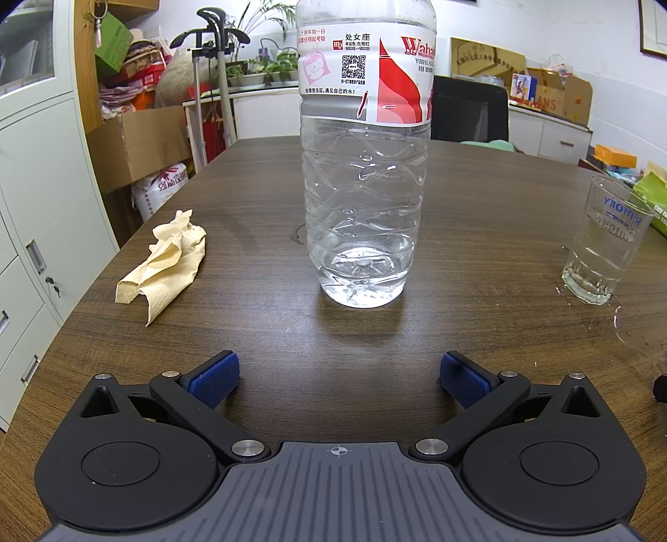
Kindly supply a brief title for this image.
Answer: The title could be "A Gripper Before a Cluttered Office Table".
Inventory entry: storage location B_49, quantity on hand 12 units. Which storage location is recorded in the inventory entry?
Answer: The recorded storage location is B_49.
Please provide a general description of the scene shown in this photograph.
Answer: A black gripper with blue-tipped fingers faces a dark wooden table in a room with white walls. A large clear plastic bottle, a crumpled piece of tan paper and a drinking glass stand or lie on the table. Cabinets, cardboard boxes, plants and assorted clutter are visible in the background.
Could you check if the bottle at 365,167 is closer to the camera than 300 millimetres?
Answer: yes
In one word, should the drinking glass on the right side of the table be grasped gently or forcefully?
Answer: Gently
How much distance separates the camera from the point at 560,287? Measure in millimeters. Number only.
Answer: 209
